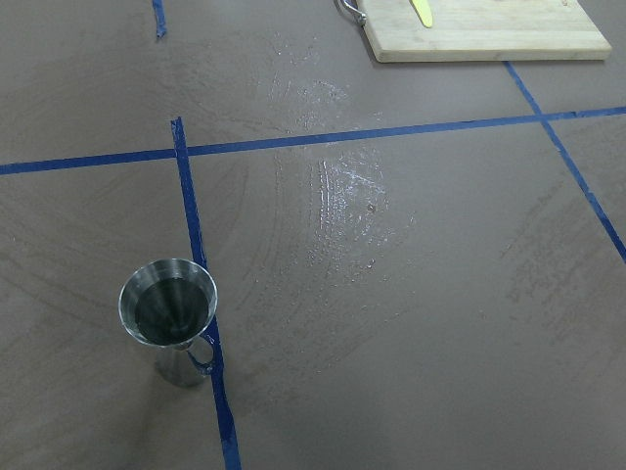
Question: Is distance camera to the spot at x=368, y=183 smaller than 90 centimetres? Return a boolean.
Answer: True

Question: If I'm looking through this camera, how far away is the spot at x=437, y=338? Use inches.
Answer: 14.5 inches.

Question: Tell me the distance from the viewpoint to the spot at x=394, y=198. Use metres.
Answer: 0.428 metres.

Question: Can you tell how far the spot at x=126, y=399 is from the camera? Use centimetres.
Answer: 30.7 centimetres.

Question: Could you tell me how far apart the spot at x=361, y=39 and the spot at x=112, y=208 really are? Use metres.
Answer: 0.341 metres.

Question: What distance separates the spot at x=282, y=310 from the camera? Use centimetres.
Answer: 35.6 centimetres.

